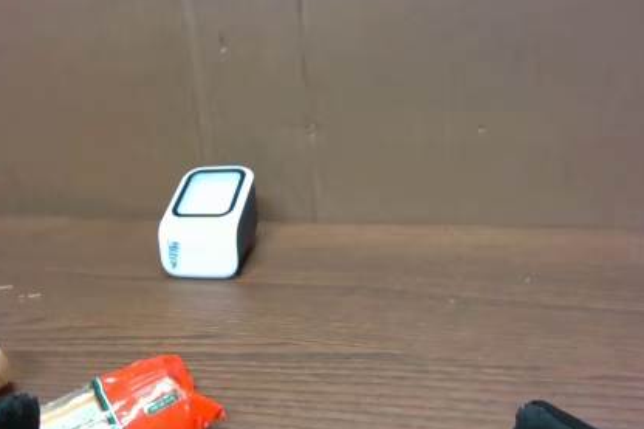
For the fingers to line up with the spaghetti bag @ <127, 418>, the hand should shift 0.095 metres left.
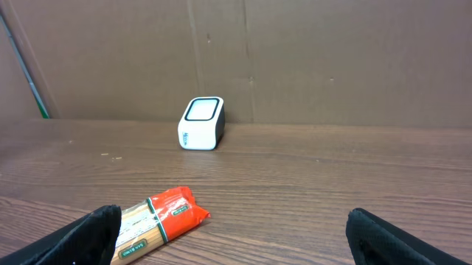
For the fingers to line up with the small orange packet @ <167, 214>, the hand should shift 0.090 metres left.
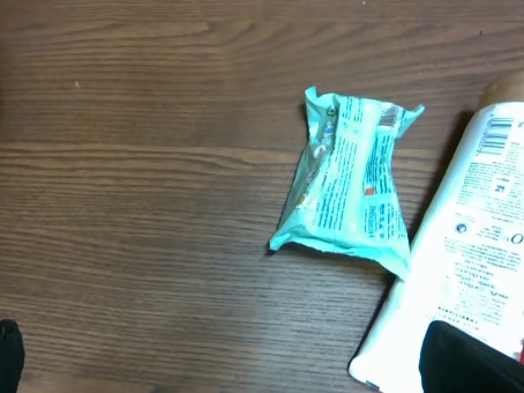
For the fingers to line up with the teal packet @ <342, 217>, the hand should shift 0.074 metres right.
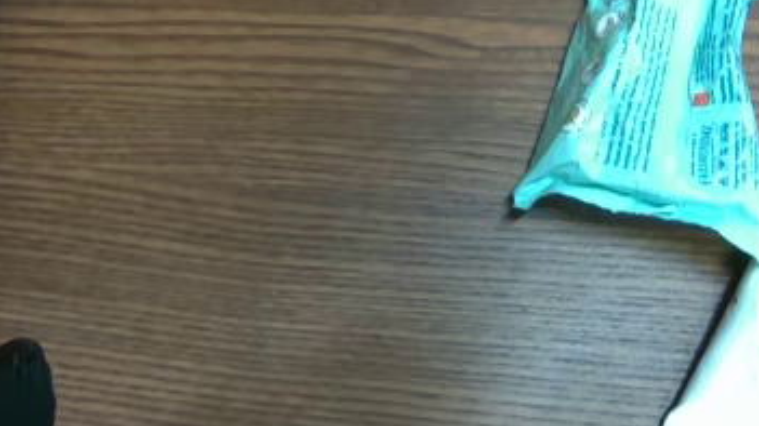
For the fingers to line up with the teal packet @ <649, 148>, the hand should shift 0.074 metres right.
